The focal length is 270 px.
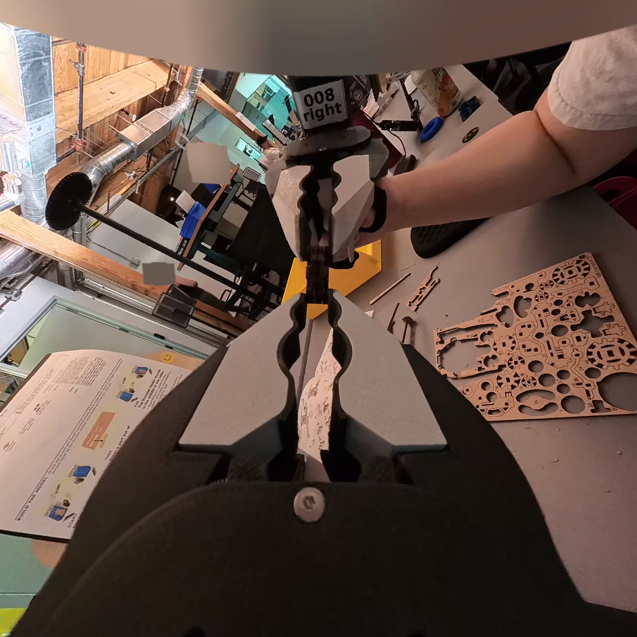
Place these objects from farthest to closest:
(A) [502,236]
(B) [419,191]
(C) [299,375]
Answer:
(C) [299,375]
(A) [502,236]
(B) [419,191]

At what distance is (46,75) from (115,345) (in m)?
2.92

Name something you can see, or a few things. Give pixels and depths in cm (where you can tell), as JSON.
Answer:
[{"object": "yellow box", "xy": [358, 272]}, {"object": "small dark wooden model assembly", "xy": [317, 277], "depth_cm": 13.7}, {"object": "punched-out wooden parts sheet", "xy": [565, 348], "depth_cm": 25.9}, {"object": "printed instruction sheet", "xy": [72, 427], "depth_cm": 45.3}]

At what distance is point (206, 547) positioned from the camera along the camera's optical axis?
0.147 feet

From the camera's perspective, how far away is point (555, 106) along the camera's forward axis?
26.0cm

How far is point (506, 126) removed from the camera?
0.992 ft

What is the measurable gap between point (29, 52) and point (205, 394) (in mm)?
3168

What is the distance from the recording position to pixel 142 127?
4240mm

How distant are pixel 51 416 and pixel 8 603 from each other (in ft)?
14.67

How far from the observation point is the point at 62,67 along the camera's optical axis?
10.337 ft

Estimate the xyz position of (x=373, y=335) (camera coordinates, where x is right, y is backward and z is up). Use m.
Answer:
(0.020, -0.100, -0.006)

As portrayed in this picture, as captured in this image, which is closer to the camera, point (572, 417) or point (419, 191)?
point (572, 417)

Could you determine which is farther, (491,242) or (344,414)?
(491,242)

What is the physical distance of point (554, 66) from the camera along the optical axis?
4.224 ft

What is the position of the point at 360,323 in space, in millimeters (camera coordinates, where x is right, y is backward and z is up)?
(17, -107, -2)

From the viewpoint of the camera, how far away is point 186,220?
2308 mm

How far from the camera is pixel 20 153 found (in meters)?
2.18

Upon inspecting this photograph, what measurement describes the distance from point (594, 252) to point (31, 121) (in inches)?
136.05
